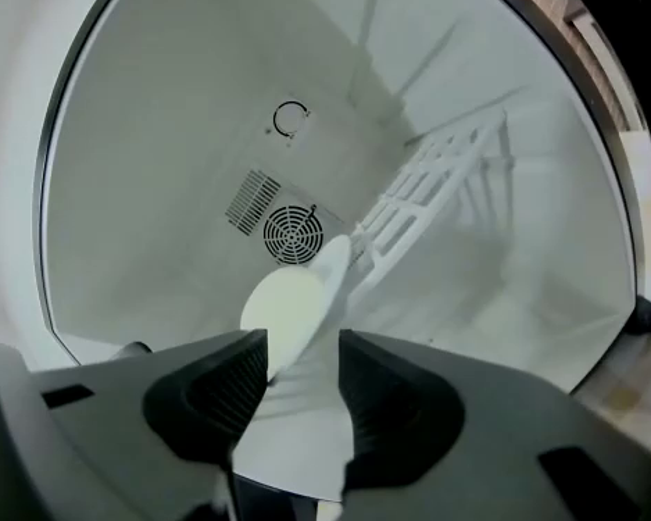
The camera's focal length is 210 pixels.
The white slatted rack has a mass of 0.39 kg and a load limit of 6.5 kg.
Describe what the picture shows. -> A gripper with two black fingertips points into a pale, smooth-walled space containing a pale round disc-like object, a white slatted rack, a round vent and a rectangular slotted grille.
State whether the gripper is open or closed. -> open
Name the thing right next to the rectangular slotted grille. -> a round black-and-white vent
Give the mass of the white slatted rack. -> 0.39 kg
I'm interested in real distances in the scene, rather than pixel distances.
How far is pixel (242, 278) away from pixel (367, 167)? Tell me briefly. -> Looks like 23.9 cm.
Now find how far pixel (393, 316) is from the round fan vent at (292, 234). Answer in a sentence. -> I get 18.2 cm.
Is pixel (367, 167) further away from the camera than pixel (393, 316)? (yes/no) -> no
